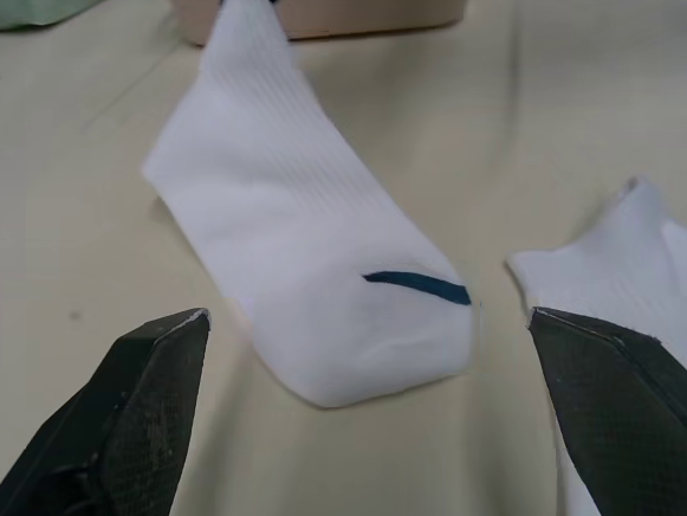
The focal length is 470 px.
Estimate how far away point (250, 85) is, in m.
0.19
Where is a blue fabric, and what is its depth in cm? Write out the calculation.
Pixel: (421, 283)
Edges: (376, 273), (469, 296)
Apparent span = √((469 − 376)² + (296 − 273)²) = 96 px
Actual span ≈ 3.5 cm
Depth = focal length × actual span ÷ apparent span = 470 × 3.5 ÷ 96 = 17.1 cm
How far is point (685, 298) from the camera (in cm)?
16.2
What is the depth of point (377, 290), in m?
0.17
